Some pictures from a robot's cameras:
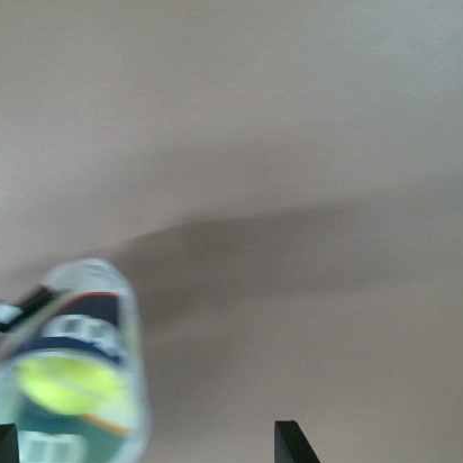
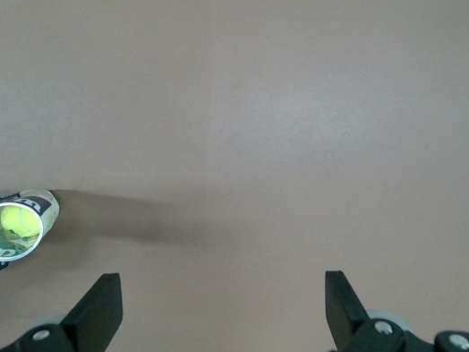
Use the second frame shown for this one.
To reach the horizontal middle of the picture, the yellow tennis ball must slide right.
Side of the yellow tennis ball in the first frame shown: left.
